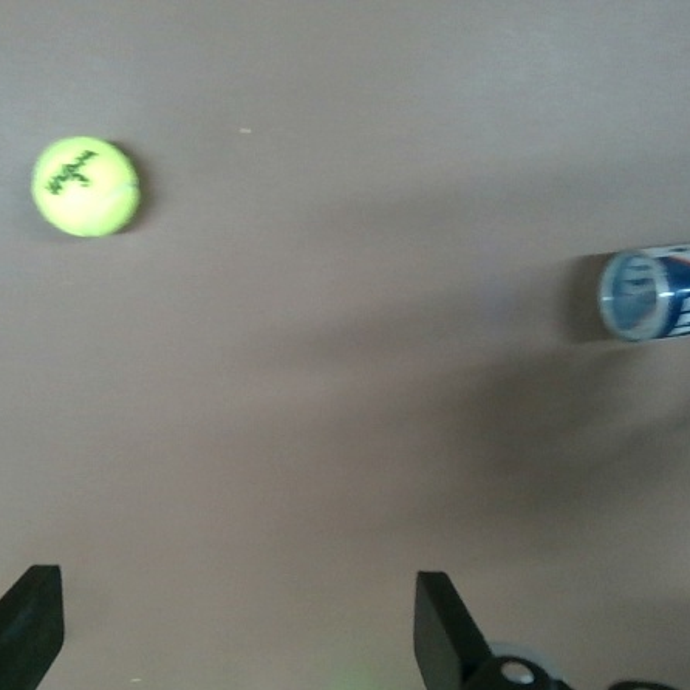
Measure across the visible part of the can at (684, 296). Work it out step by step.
Physical size ~ 6.8 cm
Opposite edges: (679, 245), (689, 333)
Apparent size = sqrt((689 - 679)**2 + (333 - 245)**2) = 89 px
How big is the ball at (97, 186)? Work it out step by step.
Physical size ~ 7.0 cm
Opposite edges: (33, 186), (138, 186)
Apparent size = 138 - 33 = 105 px
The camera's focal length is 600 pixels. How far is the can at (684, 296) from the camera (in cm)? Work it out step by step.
Depth = focal length * physical size / apparent size = 600 * 6.8 / 89 = 45.8 cm
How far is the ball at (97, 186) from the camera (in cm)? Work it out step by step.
Depth = focal length * physical size / apparent size = 600 * 7.0 / 105 = 40.0 cm
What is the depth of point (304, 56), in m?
0.44
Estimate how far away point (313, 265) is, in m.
0.49
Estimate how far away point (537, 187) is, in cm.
47.9
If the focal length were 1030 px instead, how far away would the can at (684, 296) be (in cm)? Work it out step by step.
Depth = focal length * physical size / apparent size = 1030 * 6.8 / 89 = 78.7 cm
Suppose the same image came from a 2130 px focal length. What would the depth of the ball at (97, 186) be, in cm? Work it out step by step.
Depth = focal length * physical size / apparent size = 2130 * 7.0 / 105 = 142.0 cm
